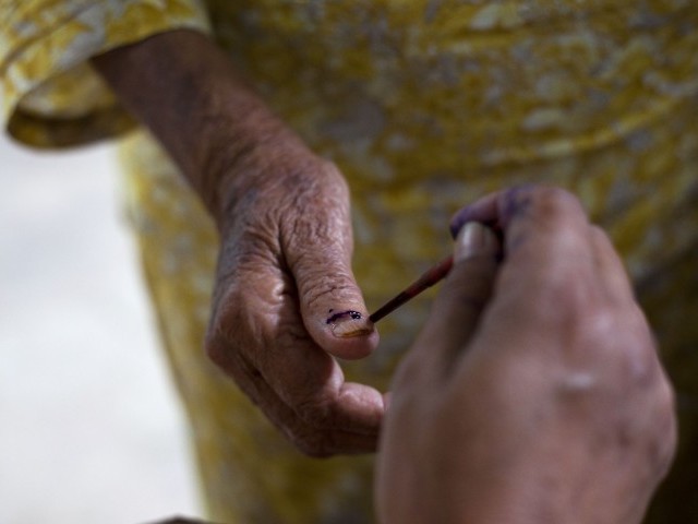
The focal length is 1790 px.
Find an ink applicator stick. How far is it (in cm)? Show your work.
Pixel: (414, 288)
Endpoints: (370, 320), (453, 260)
Size in pixels = sqrt((453 - 370)**2 + (320 - 260)**2) = 102 px
True size ~ 3.2 cm
Depth = focal length * true size / size in pixels = 1790 * 3.2 / 102 = 56.2 cm
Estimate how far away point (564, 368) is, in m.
0.47
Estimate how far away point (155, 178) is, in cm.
84.5
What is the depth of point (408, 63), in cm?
74.0
